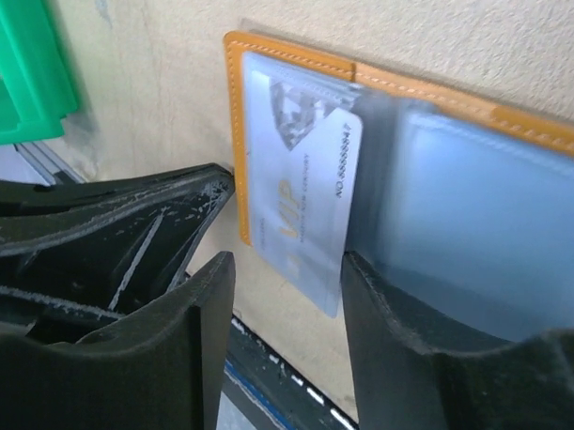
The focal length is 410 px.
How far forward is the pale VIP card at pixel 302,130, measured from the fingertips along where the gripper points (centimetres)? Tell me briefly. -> Approx. 2.9 centimetres.
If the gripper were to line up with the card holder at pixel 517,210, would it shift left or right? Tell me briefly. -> right
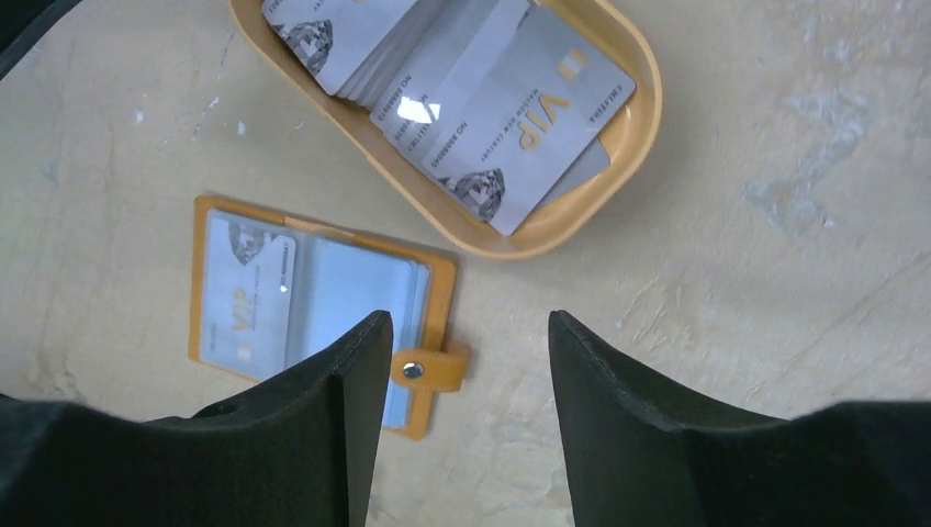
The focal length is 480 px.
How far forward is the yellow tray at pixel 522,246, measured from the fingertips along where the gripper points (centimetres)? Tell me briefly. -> Approx. 5.5 centimetres.
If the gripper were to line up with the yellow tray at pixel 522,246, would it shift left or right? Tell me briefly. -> right
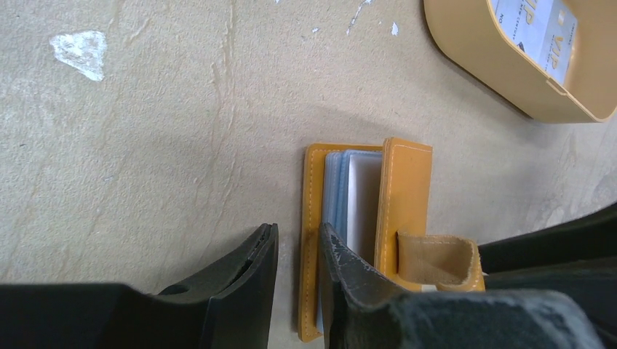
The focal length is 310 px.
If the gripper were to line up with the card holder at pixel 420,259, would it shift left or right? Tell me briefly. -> right
